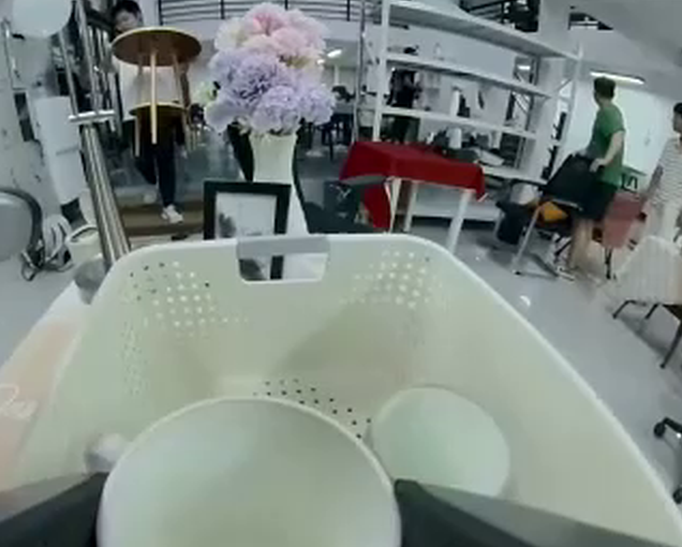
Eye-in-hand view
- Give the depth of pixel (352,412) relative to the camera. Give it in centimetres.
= 27.6
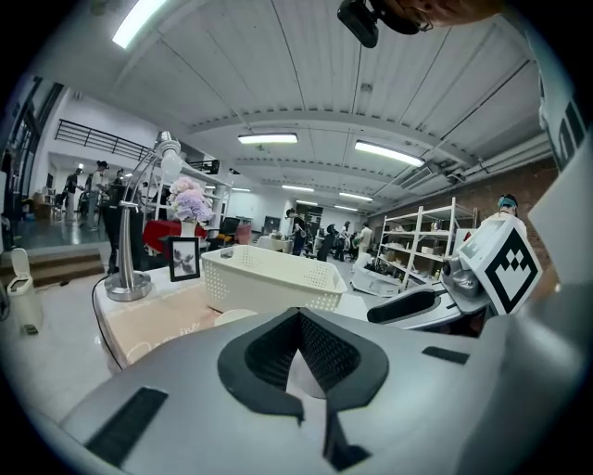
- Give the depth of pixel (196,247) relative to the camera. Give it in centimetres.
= 45.8
